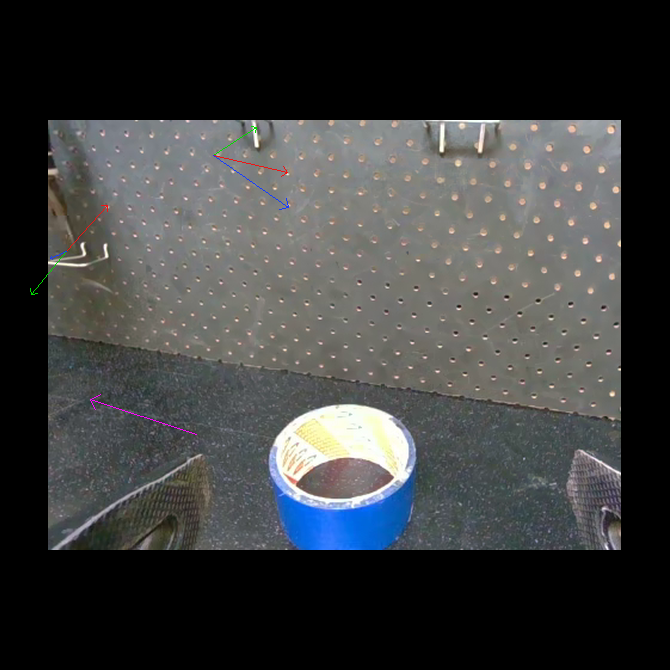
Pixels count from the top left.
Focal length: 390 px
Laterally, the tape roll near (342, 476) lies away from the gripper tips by 4 cm left.
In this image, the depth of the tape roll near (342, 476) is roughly 29 cm.
